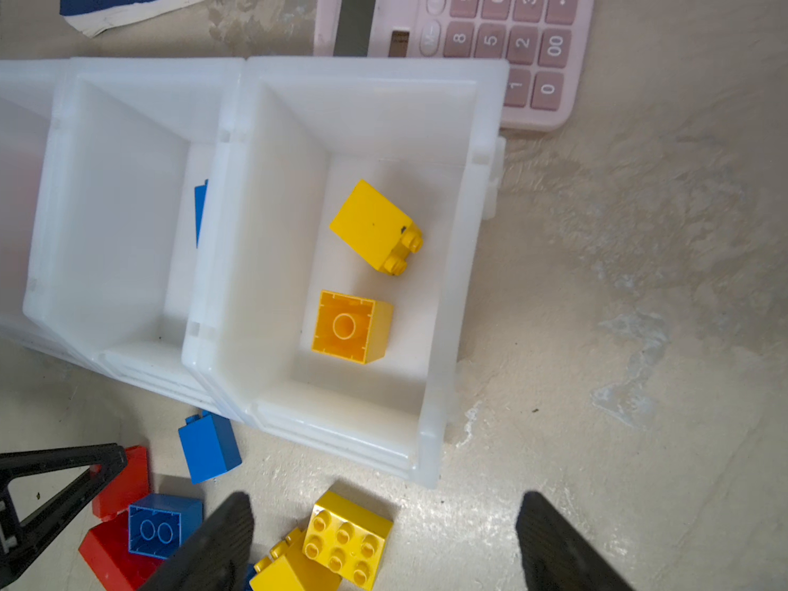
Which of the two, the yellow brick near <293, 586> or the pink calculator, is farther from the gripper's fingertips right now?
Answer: The pink calculator
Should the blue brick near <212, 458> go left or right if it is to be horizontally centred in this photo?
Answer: Right
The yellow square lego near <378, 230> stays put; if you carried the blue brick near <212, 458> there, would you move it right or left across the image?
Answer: Right
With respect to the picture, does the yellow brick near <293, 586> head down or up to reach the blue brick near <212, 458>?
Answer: Up
